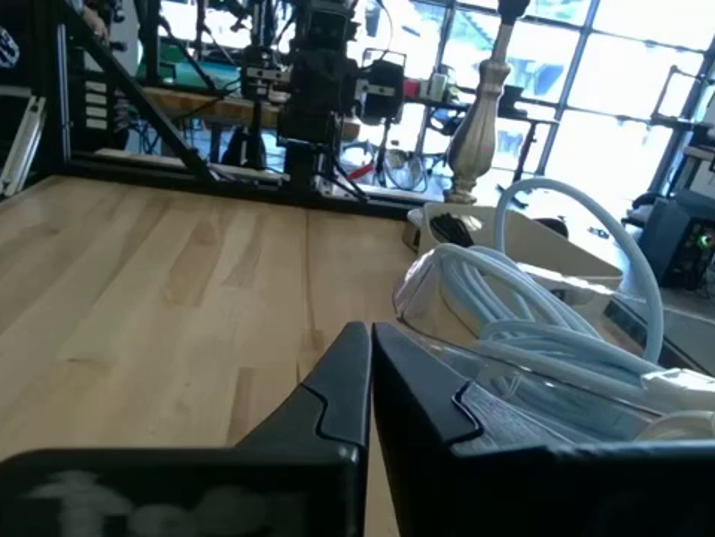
Operator: Checking: how far is pixel (353, 81) from my camera right now?
Robot: 56.0 cm
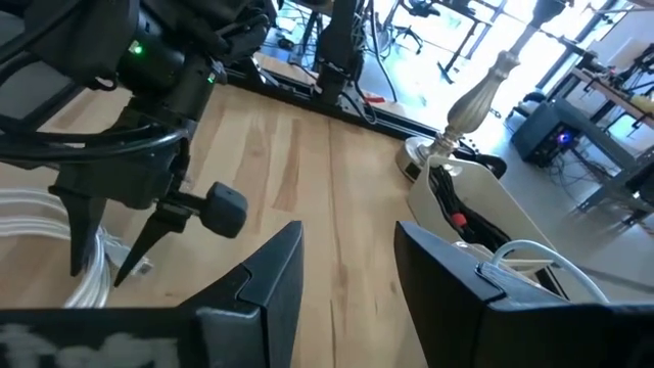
Operator: Checking: how far is pixel (315, 86) from my camera right now?
Robot: 66.3 cm
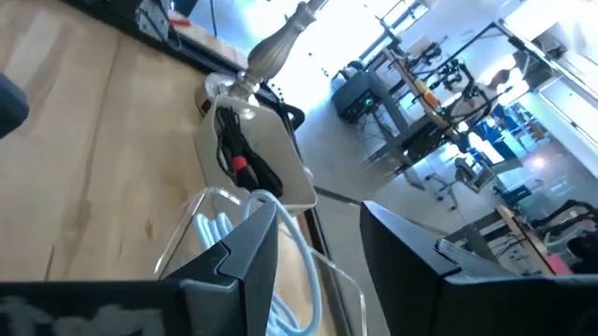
Operator: Checking: how far is pixel (336, 27) from my camera right now?
Robot: 443.3 cm
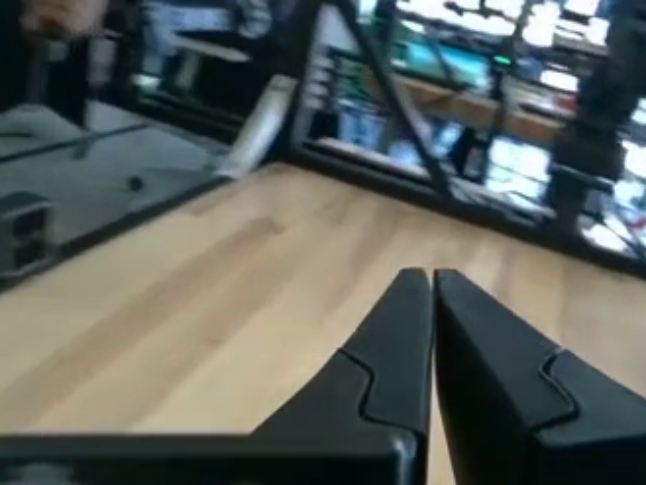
Operator: Checking: how far is pixel (185, 183) from my camera right now?
Robot: 67.4 cm
